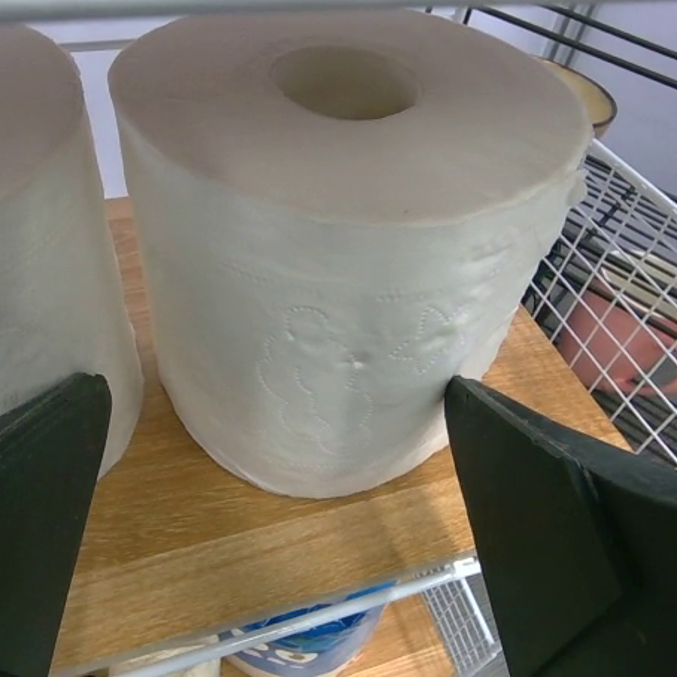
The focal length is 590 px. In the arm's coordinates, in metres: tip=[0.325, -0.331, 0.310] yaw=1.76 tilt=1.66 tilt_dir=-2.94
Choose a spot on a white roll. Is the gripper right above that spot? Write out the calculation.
White roll: pixel (355, 181)
Spot straight below the gripper: (276, 394)
Offset right in the picture ≈ 0.010 m
Offset up in the picture ≈ -0.003 m
Picture right, in the arm's axes = (cos(yaw), sin(yaw)) = (cos(1.76), sin(1.76)) = (-0.188, 0.982)
Picture up, in the arm's axes = (-sin(yaw), cos(yaw)) = (-0.982, -0.188)
Move = offset right × picture right + offset up × picture up = 0.010 × (-0.188, 0.982) + (-0.003) × (-0.982, -0.188) = (0.001, 0.010) m
New position = tip + move = (0.325, -0.331) + (0.001, 0.010) = (0.326, -0.321) m
Distance to move = √(0.001² + 0.010²) = 0.010 m
Lined up (within 0.02 m)? 0.010 < 0.02, so yes
